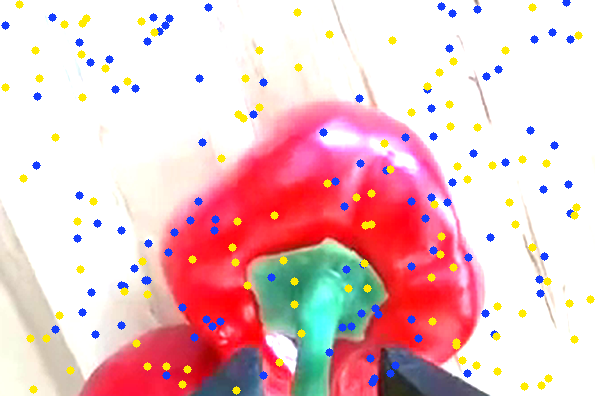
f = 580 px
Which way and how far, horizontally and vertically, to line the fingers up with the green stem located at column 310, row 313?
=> Left by 0.004 meters / up by 0.005 meters
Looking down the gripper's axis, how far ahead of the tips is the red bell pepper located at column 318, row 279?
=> Around 0.019 meters
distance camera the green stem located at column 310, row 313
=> Around 0.121 meters
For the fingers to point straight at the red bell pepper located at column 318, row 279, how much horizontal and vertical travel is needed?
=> Left by 0.002 meters / up by 0.011 meters
